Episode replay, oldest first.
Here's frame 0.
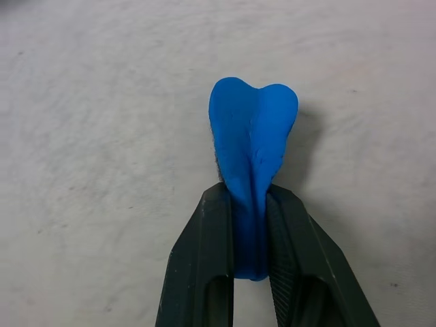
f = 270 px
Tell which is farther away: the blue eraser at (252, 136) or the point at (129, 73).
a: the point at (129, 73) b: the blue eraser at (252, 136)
a: the point at (129, 73)
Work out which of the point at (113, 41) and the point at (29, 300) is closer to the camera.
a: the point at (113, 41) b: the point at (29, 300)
b: the point at (29, 300)
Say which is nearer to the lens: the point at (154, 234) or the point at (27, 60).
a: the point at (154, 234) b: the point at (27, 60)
a: the point at (154, 234)
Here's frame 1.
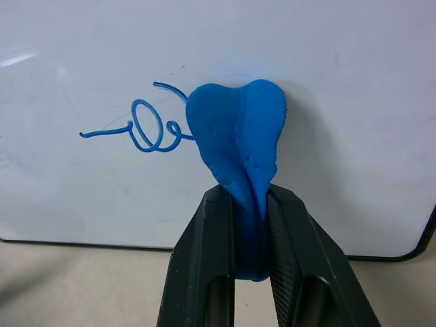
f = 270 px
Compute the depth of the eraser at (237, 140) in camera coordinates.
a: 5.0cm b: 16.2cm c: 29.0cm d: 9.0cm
d: 9.0cm
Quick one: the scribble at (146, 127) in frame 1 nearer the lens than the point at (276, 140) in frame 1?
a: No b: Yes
a: No
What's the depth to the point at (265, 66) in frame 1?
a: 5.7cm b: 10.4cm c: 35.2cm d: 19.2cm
b: 10.4cm
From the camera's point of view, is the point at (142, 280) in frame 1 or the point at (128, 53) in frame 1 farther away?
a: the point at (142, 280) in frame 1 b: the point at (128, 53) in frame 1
a: the point at (142, 280) in frame 1
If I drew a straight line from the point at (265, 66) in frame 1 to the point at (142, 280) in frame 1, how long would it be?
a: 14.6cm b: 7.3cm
a: 14.6cm
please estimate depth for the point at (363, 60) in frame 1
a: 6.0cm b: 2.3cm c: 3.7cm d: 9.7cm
d: 9.7cm
